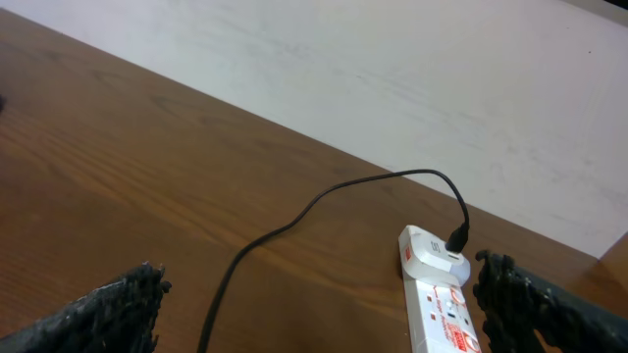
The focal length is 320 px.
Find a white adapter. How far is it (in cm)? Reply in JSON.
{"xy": [431, 252], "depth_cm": 33.4}
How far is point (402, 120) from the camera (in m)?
0.579
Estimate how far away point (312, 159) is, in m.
0.543
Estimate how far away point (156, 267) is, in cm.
27.1
